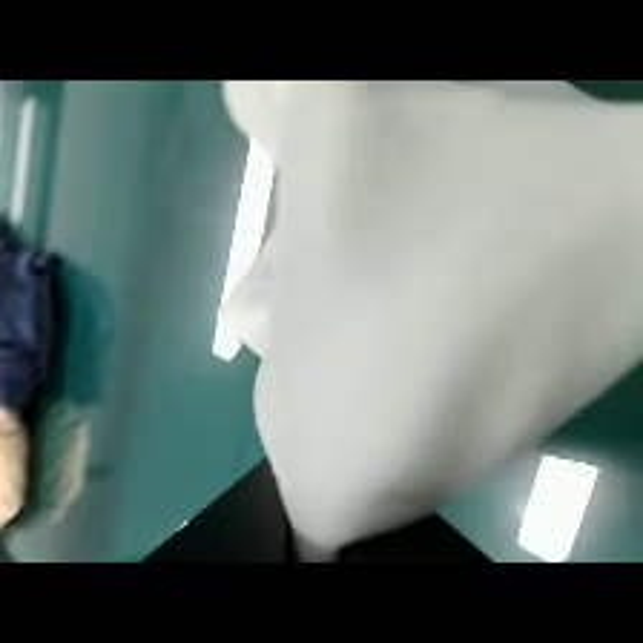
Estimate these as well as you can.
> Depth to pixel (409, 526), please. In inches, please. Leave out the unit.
4.5
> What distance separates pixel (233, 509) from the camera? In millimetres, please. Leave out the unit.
123
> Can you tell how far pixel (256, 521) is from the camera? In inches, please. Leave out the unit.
4.7
